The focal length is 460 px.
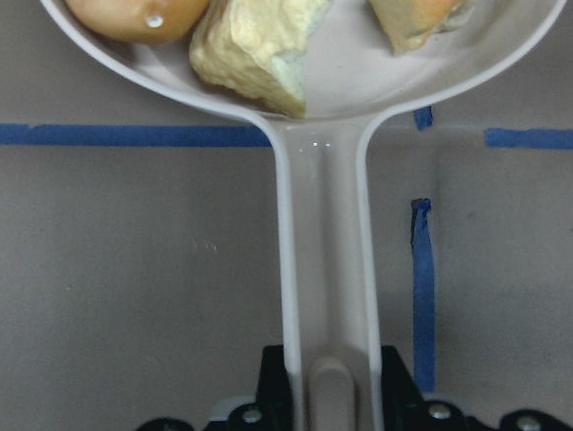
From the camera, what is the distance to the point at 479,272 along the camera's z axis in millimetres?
217

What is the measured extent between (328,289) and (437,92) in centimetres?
9.7

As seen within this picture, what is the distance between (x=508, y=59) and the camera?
188mm

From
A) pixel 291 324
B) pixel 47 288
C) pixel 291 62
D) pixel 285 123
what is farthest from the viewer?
pixel 47 288

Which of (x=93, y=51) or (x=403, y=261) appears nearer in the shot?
(x=93, y=51)

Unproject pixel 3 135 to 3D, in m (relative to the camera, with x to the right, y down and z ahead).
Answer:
(-0.133, -0.038, 0.218)

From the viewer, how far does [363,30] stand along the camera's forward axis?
0.218m

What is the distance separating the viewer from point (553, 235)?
0.218 metres

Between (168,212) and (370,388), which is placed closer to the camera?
(370,388)

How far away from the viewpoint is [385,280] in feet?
0.709

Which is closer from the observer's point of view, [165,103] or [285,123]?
[285,123]

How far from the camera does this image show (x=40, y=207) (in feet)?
0.709

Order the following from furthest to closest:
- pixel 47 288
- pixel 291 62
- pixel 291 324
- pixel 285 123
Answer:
pixel 47 288 > pixel 291 62 > pixel 285 123 > pixel 291 324

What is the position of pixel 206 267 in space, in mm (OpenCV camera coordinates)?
(-37, 24, 215)

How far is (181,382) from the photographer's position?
0.212 m

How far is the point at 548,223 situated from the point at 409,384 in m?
0.134

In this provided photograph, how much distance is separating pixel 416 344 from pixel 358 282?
0.086 meters

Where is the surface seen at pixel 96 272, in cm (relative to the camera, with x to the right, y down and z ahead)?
(-8.8, 2.6, 21.5)

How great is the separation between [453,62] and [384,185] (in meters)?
0.066

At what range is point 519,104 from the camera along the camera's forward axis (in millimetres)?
222

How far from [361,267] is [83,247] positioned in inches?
5.36

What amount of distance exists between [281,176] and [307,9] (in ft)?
0.280

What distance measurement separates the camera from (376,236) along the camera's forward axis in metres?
0.217
